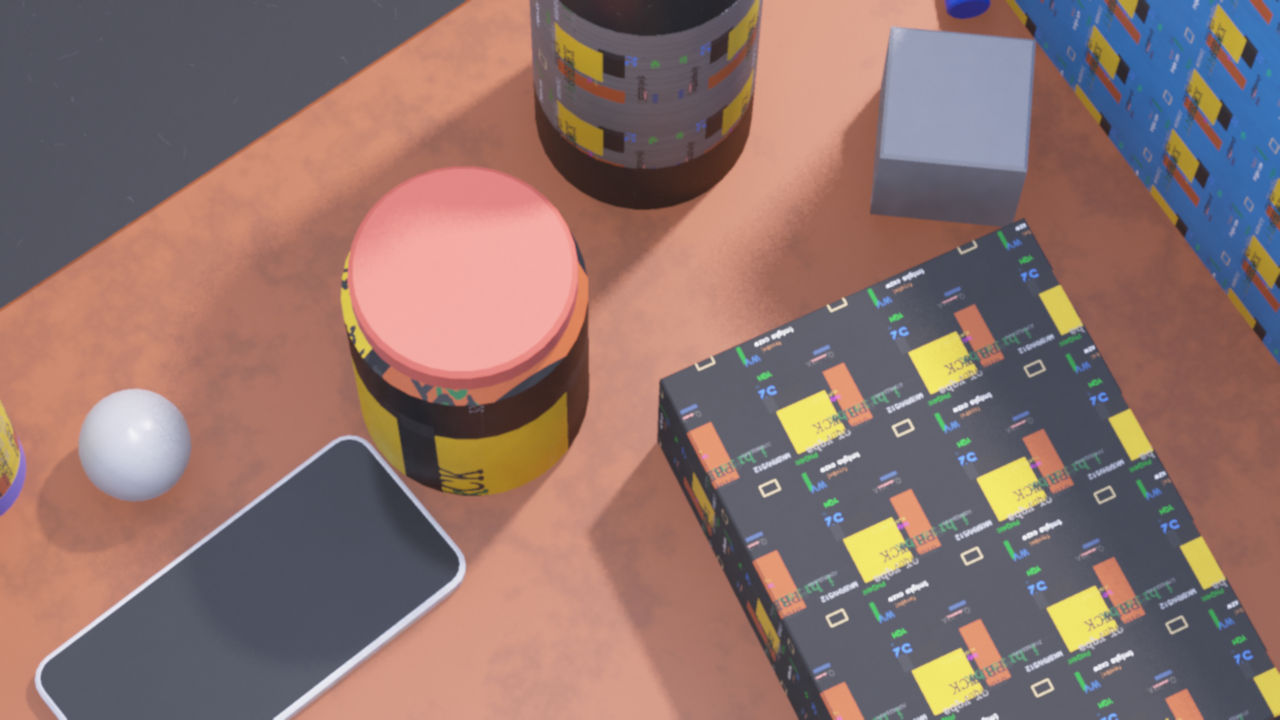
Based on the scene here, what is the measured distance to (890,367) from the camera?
1282mm

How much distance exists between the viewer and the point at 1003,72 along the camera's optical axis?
1.340 metres

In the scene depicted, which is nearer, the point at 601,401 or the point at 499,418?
the point at 499,418

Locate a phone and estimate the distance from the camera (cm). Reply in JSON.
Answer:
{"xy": [265, 602], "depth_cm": 131.0}

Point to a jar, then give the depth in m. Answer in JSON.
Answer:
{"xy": [468, 330], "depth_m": 1.225}

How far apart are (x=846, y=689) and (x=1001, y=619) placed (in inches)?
2.46

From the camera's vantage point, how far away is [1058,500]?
4.147 ft

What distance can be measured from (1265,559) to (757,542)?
21.1 centimetres

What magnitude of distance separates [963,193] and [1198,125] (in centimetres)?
10.0

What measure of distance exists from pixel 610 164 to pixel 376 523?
167 mm

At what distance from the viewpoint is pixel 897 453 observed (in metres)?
1.270

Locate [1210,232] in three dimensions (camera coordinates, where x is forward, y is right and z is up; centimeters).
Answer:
(134.8, 22.3, 5.0)

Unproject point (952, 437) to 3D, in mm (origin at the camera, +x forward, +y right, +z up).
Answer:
(1272, 115, -29)

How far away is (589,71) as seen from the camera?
1.274m

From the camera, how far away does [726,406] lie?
1.276 metres

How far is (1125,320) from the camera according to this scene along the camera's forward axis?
4.475ft

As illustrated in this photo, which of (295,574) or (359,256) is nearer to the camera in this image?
(359,256)

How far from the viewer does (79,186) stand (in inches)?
80.99
